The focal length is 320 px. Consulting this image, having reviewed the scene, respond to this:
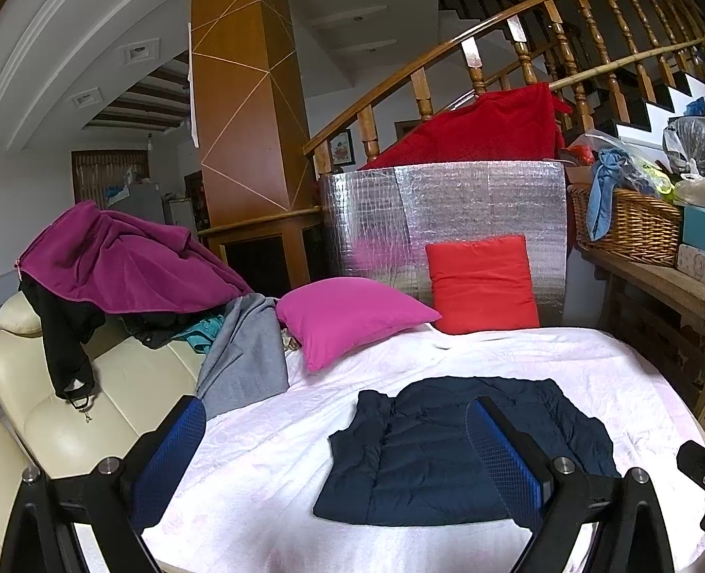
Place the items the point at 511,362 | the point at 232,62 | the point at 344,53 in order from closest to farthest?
the point at 511,362 → the point at 232,62 → the point at 344,53

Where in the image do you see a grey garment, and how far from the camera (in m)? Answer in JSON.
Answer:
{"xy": [246, 356], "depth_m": 0.836}

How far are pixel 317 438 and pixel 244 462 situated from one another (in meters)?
0.160

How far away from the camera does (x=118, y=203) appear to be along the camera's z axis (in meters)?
3.110

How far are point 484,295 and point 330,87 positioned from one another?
13.309 ft

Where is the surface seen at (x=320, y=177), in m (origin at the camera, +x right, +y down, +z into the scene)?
(-0.129, -0.450, 1.251)

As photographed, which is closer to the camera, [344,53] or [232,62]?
[232,62]

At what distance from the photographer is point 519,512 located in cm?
6.2

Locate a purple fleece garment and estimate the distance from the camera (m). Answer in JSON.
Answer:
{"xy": [128, 264], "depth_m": 0.640}

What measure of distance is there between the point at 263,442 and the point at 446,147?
3.794 ft

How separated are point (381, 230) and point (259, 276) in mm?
520

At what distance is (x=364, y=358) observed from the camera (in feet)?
2.843

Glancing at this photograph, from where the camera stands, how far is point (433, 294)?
113.7 centimetres

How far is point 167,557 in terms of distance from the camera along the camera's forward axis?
0.285 metres

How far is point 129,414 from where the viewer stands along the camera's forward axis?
1.763ft

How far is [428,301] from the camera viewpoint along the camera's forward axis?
1269 mm

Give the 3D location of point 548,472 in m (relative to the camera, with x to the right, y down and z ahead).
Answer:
(0.054, 0.048, 0.062)

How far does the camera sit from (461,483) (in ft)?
1.254

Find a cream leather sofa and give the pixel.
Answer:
[51,418]

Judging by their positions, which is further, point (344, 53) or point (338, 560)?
point (344, 53)
